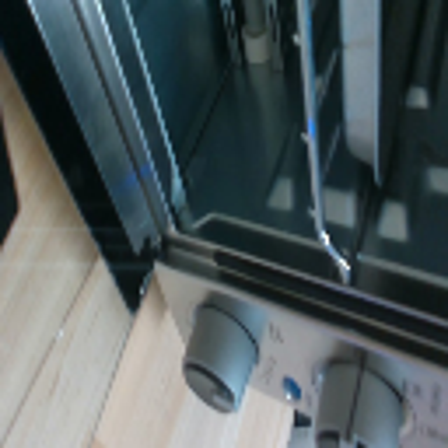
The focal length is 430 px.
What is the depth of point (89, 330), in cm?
19.9
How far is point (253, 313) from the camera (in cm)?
18.4
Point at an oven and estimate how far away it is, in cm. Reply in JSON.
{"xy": [264, 124], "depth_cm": 20.9}
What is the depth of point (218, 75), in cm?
23.3
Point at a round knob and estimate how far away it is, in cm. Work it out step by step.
Pixel: (218, 351)
Edges: (189, 348), (249, 370)
Apparent size = √((249 − 189)² + (370 − 348)²) = 64 px
True size ≈ 2.7 cm
Depth = focal length × true size ÷ apparent size = 430 × 2.7 ÷ 64 = 18.1 cm
